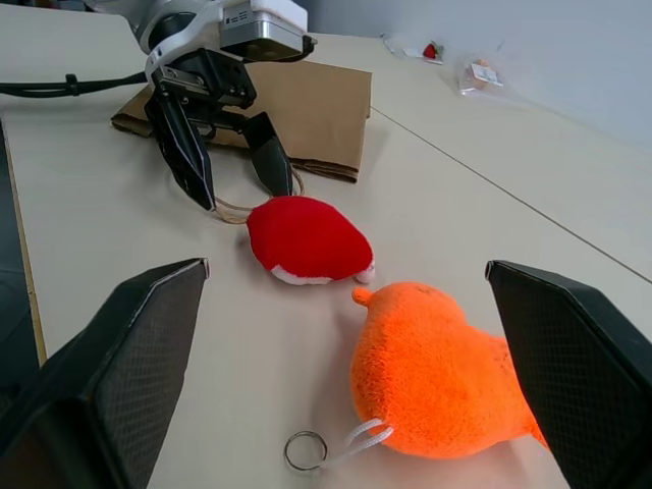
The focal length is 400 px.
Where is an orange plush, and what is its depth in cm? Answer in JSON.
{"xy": [431, 376], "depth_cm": 14.9}
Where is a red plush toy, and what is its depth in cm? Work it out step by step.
Location: (304, 241)
Opposite edges: (250, 241), (365, 238)
Size in pixels = sqrt((365 - 250)**2 + (241 - 238)**2) = 115 px
Real size ~ 6.3 cm
Distance = focal length * real size / size in pixels = 400 * 6.3 / 115 = 21.9 cm
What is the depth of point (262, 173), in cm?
30.3
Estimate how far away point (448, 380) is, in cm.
14.8
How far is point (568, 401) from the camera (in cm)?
6.9
